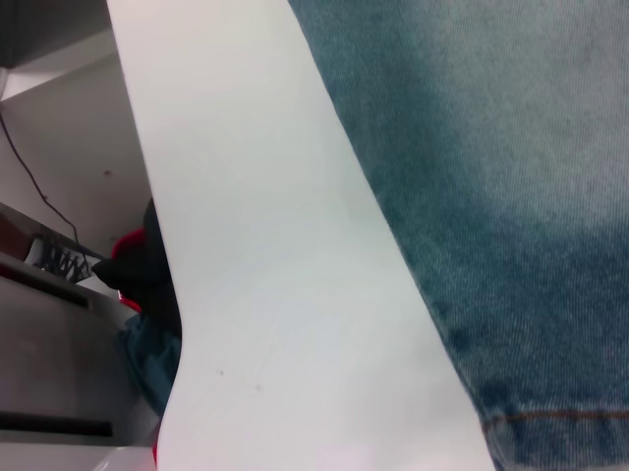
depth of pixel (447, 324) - 22.6 cm.
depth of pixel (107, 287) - 75.9 cm.
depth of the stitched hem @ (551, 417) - 20.4 cm.
